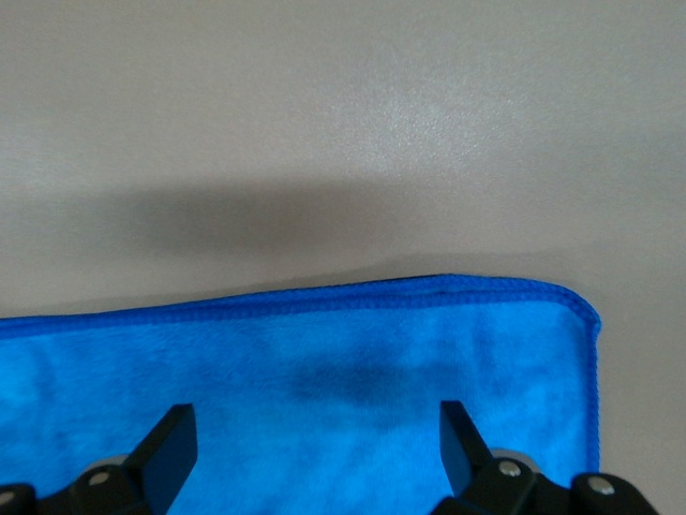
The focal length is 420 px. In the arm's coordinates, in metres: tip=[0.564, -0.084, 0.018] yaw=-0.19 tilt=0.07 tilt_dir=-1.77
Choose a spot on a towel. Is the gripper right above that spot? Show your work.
Towel: pixel (315, 386)
Spot straight below the gripper: (321, 383)
Error right in the picture ≈ -0.003 m
Error up in the picture ≈ -0.002 m
Picture right, in the arm's axes = (cos(yaw), sin(yaw)) = (cos(-0.19), sin(-0.19)) = (0.982, -0.189)
Picture up, in the arm's axes = (-sin(yaw), cos(yaw)) = (0.189, 0.982)
Move = error right × picture right + error up × picture up = -0.003 × (0.982, -0.189) + (-0.002) × (0.189, 0.982) = (-0.003, -0.001) m
Target = tip + move = (0.564, -0.084) + (-0.003, -0.001) = (0.561, -0.085) m
Length of the move = √((-0.003)² + (-0.001)²) = 0.003 m
Lined up (within 0.02 m)? 0.003 < 0.02, so yes
